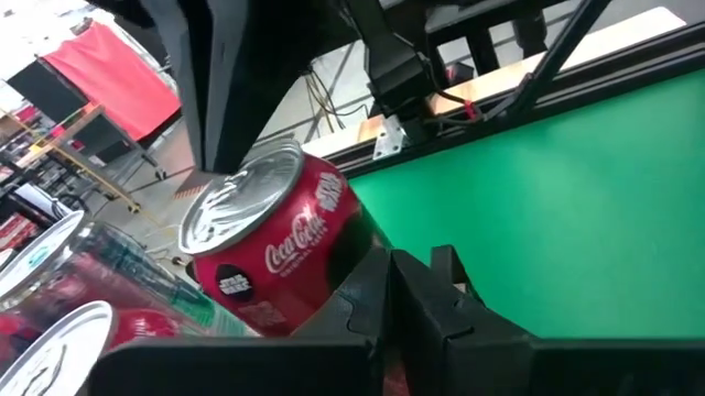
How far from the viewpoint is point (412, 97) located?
500 mm

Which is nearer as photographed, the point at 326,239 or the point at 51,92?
the point at 326,239

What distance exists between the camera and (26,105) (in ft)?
13.214

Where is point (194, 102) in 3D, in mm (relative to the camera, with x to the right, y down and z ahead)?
(-59, -36, 129)

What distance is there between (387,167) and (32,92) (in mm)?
5106

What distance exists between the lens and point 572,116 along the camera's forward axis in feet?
1.477

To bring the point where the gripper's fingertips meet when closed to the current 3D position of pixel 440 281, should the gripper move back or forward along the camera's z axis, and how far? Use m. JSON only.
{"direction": "back", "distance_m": 0.029}

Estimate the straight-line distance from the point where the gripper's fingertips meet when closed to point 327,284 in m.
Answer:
0.021

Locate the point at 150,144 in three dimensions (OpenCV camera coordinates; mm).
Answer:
(-2884, -801, 4977)

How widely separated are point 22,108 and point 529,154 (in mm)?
5447

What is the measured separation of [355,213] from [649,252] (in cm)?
30.5

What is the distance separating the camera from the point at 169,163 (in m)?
4.375

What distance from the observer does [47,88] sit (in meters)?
4.000

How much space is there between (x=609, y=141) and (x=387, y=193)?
278 millimetres

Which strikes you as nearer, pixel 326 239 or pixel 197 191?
pixel 326 239

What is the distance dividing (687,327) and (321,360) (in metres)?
0.334

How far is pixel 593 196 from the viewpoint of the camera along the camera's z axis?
360 mm

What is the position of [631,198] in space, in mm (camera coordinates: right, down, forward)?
(265, -3, 338)

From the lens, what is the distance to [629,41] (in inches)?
19.03

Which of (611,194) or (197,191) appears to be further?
(197,191)

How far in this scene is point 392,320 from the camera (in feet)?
0.299

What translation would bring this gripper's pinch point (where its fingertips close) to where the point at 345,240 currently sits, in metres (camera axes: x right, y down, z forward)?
(-0.014, -0.006, 0.009)

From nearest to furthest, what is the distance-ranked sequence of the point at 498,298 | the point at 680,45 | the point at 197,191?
1. the point at 498,298
2. the point at 680,45
3. the point at 197,191

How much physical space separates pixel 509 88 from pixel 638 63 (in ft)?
0.504

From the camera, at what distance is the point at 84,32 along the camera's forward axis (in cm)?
433.3

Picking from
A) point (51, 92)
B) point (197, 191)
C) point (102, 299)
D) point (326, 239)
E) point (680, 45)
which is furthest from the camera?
point (51, 92)

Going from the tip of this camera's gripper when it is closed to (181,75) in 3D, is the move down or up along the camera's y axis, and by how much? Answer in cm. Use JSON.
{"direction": "up", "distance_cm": 6.5}
